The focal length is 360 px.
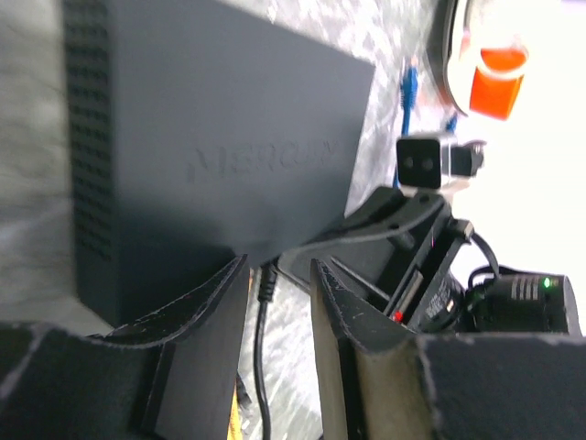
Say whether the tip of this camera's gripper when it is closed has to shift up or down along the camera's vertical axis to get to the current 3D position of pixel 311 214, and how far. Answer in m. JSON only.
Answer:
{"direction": "up", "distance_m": 0.022}

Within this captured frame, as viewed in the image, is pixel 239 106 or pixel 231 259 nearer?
pixel 239 106

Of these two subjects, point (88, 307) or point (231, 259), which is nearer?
point (88, 307)

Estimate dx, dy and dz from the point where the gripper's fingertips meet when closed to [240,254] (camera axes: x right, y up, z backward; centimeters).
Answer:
(-1.6, 0.4, -0.2)

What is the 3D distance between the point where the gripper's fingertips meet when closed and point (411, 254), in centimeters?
11.2

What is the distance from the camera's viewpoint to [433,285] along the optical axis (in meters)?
0.23

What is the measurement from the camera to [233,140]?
12.6 centimetres

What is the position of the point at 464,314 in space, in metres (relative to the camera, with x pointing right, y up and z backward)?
(0.132, -0.071, -0.272)

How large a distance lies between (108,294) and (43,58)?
6.7 cm

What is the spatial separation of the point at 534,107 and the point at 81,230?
749mm

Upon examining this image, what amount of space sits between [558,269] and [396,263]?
54.8 centimetres

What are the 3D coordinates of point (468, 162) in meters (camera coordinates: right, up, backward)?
(0.128, 0.043, -0.259)

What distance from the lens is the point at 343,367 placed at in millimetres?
61

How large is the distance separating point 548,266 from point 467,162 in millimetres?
492

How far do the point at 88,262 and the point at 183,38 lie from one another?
7.3 cm

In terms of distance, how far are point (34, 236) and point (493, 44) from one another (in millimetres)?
474

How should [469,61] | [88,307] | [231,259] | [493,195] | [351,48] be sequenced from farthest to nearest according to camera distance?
[493,195] → [469,61] → [351,48] → [231,259] → [88,307]

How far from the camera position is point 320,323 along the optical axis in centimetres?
10.3

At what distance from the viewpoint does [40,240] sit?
106 mm

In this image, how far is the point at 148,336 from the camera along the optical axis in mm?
68

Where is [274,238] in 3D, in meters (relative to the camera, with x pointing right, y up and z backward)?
(-0.008, -0.008, -0.172)

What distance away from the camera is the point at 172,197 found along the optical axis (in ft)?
0.36

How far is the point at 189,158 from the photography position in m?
0.11

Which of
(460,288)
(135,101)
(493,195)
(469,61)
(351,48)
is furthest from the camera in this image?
(493,195)

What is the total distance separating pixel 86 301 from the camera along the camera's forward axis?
0.384 ft

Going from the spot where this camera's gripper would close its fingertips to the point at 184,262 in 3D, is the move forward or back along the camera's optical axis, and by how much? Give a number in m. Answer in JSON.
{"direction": "back", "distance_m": 0.025}

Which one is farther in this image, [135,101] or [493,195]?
[493,195]
